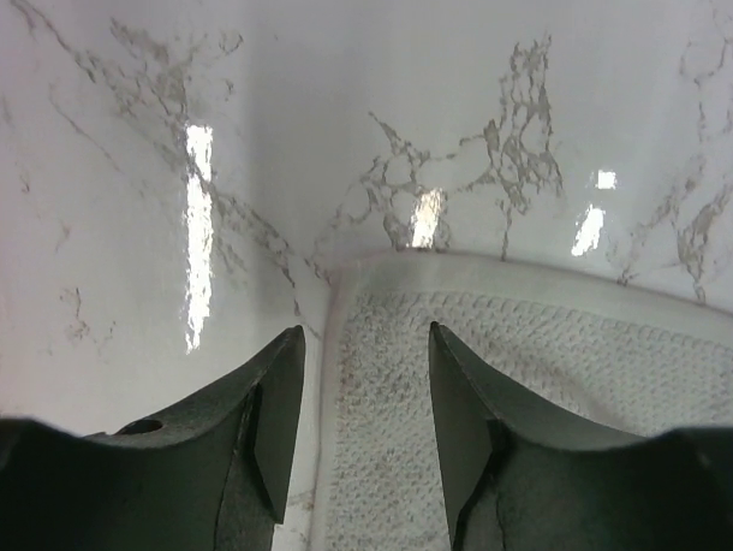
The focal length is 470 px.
How far away does the point at (212, 294) sit from the point where this was shot? ~155 millimetres
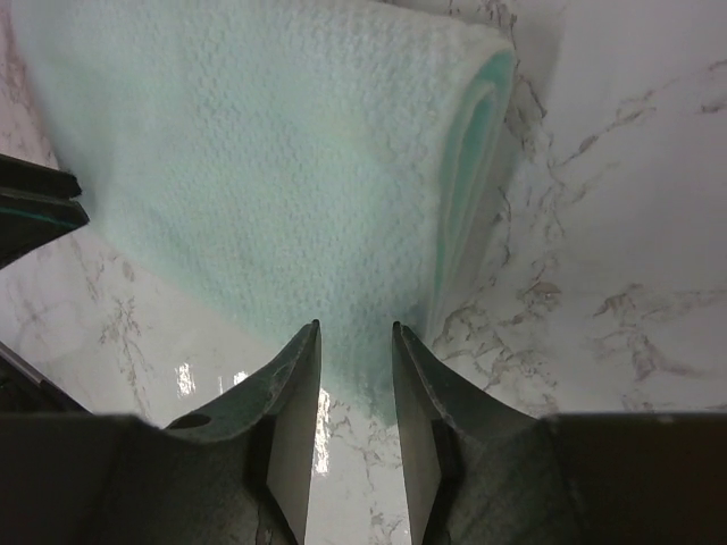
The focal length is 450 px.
How far away does the point at (518, 266) sit from the point where this was shot? ~137 millimetres
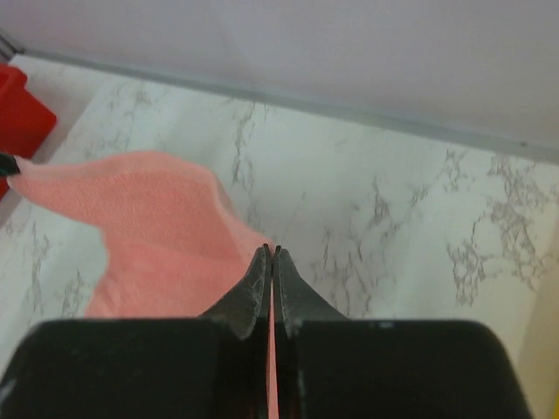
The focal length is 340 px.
How far away does the point at (138, 100) sit from the point where this was shot? ~442 millimetres
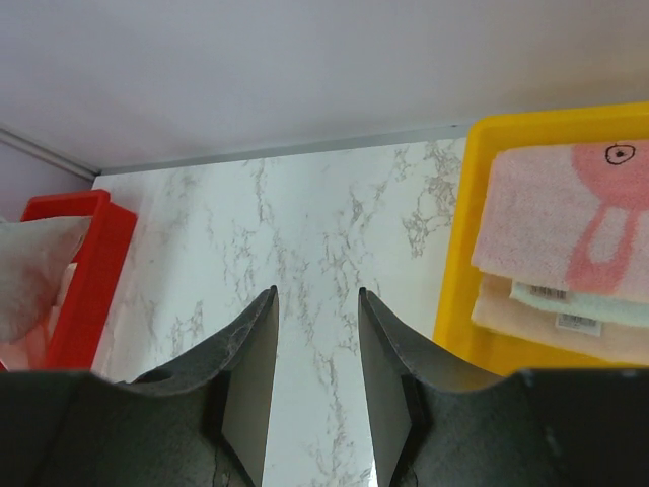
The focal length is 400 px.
How far away does the point at (626, 336) sit from the point where this was shot? ~279 millimetres
